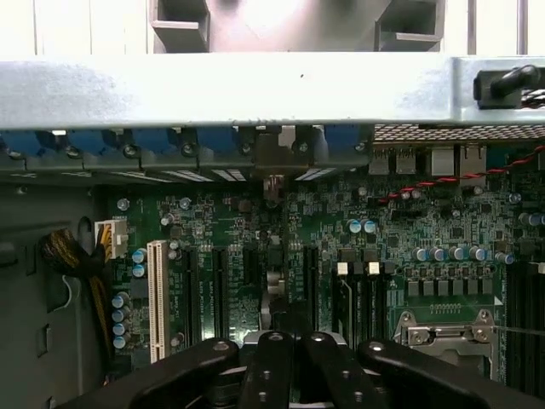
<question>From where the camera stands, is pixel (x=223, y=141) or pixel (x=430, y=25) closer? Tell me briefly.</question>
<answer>Pixel (x=223, y=141).</answer>
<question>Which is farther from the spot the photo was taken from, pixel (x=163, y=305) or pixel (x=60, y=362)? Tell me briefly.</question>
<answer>Pixel (x=163, y=305), by depth.</answer>
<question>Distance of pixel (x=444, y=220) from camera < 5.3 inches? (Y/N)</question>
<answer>N</answer>
